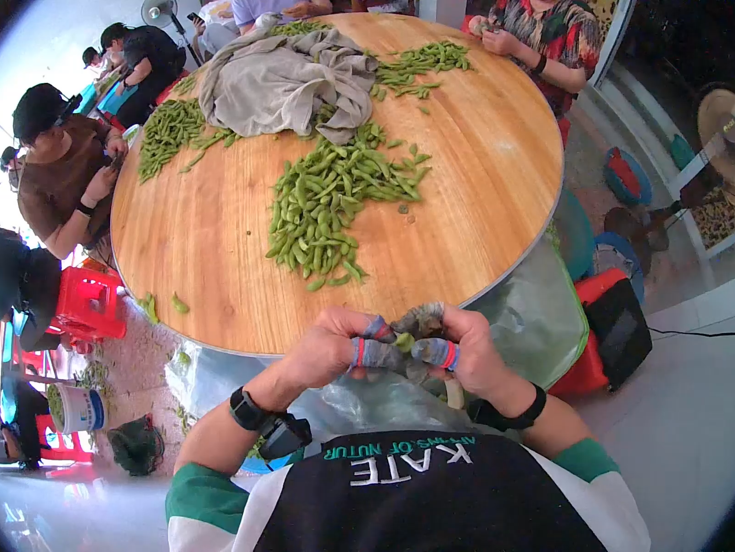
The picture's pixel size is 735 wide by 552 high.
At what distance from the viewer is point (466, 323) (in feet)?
0.86

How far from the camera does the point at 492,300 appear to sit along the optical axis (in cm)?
40.8

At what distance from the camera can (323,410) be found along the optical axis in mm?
364

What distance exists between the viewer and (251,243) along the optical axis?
404mm

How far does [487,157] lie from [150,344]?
1.52 metres

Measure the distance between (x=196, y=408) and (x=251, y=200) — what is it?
0.35 meters

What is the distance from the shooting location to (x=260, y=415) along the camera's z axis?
0.824 ft

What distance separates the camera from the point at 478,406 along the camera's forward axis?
32.3 cm

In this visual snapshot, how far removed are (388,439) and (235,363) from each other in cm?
27.9

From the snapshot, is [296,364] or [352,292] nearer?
[296,364]

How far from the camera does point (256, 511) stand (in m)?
0.16

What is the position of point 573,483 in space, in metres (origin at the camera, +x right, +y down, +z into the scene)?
(0.175, 0.168, 0.138)

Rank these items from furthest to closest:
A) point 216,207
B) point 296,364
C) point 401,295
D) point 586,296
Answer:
1. point 586,296
2. point 216,207
3. point 401,295
4. point 296,364

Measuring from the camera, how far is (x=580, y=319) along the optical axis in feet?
1.24

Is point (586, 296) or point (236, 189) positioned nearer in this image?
point (236, 189)

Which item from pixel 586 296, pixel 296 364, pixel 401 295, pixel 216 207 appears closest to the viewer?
pixel 296 364

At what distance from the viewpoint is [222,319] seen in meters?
0.37

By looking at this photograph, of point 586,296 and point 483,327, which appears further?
point 586,296

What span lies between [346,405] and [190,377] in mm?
273

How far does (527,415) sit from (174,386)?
21.91 inches

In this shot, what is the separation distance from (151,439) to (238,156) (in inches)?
52.36

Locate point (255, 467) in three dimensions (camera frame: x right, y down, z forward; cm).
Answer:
(-14.2, 24.3, 27.8)

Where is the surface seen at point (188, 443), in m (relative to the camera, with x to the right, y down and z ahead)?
(-0.207, 0.192, 0.236)
